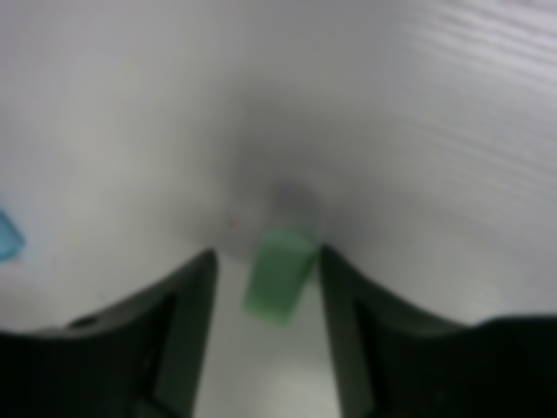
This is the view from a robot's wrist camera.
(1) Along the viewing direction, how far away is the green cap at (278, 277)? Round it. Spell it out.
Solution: six inches
